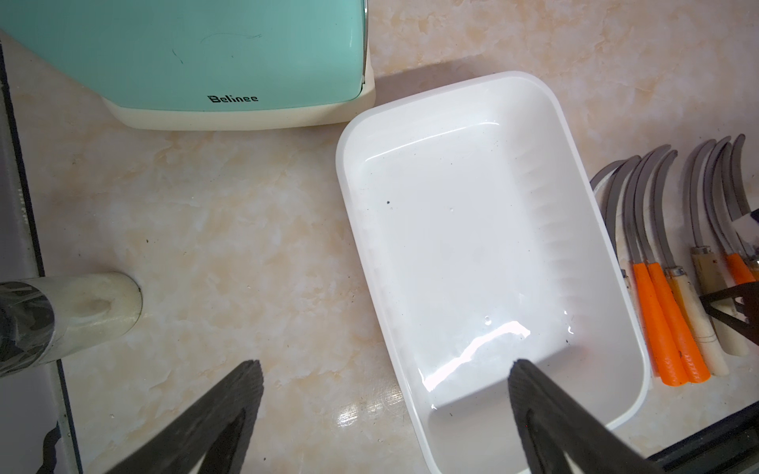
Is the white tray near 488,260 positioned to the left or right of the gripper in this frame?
From what I can see, right.
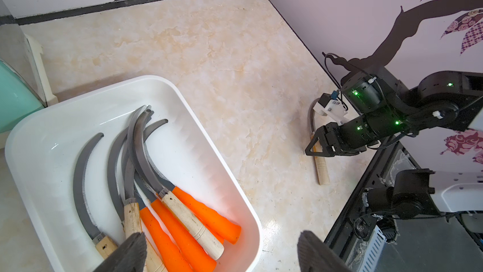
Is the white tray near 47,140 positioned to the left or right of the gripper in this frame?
From what I can see, left.
